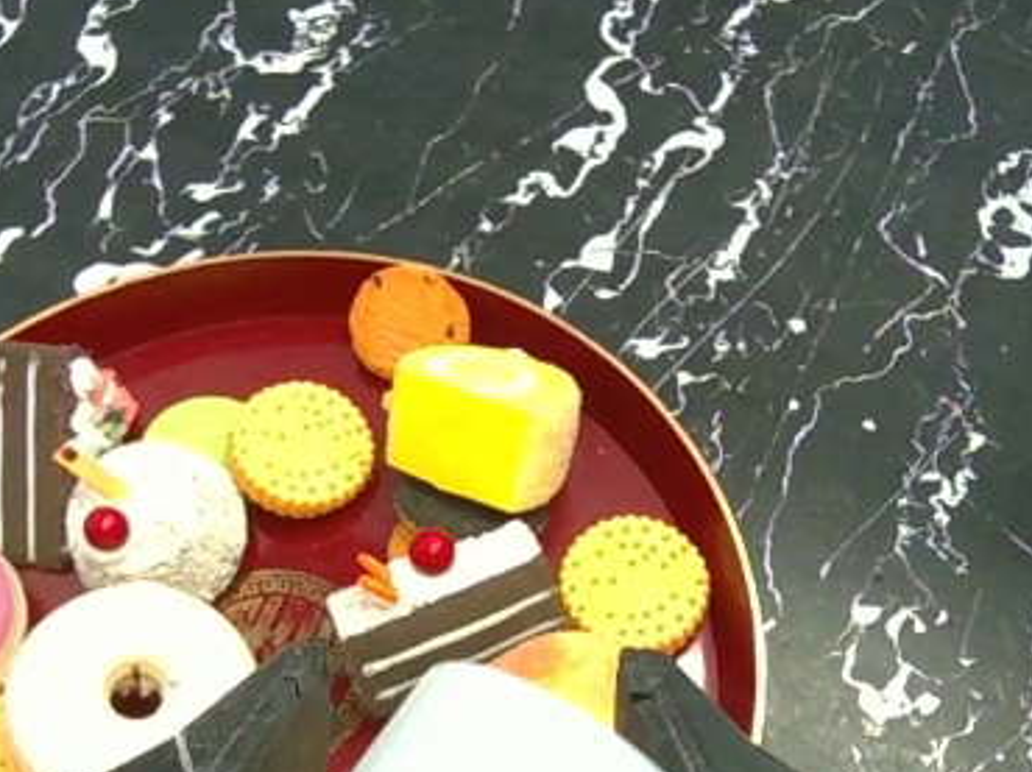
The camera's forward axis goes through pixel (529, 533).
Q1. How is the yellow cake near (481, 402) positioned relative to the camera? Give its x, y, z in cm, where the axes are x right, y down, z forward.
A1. (-1.4, -3.9, 36.4)

